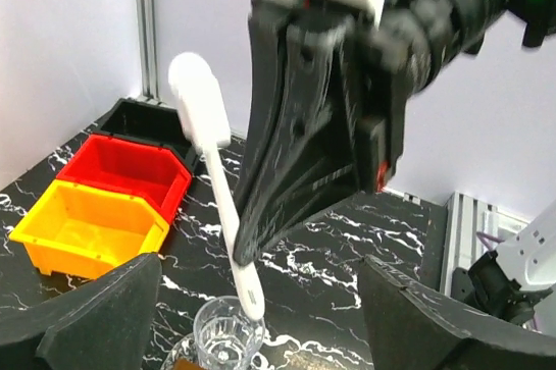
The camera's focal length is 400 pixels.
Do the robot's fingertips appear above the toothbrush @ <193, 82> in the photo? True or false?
False.
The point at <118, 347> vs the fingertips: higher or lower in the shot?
Lower.
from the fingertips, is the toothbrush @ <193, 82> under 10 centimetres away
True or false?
True.
